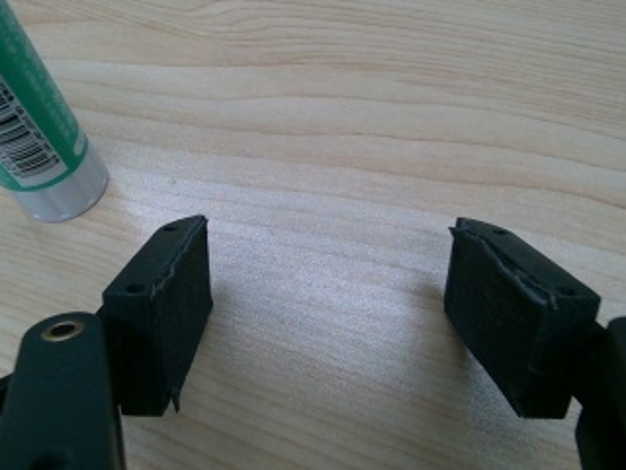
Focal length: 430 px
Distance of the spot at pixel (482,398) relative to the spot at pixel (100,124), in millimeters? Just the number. 133
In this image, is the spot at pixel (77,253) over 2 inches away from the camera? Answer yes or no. Yes
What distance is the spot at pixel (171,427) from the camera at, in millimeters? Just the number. 92
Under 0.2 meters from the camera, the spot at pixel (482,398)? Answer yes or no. Yes
